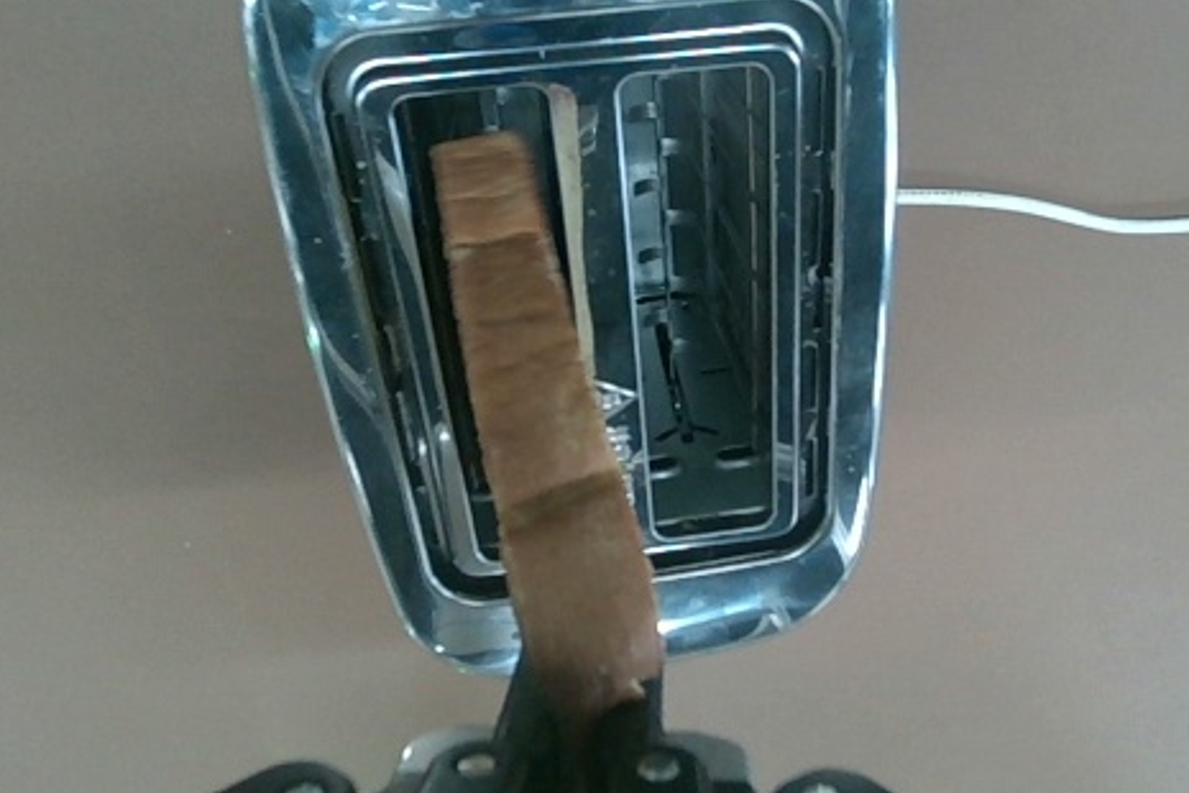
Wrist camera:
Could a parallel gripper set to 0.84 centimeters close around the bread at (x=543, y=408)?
No
